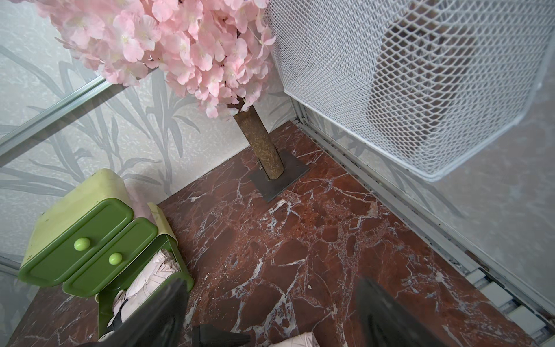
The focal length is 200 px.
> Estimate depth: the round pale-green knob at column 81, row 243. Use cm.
39.0 cm
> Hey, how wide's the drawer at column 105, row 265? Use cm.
7.1 cm
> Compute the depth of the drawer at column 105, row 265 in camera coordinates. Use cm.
44.4 cm
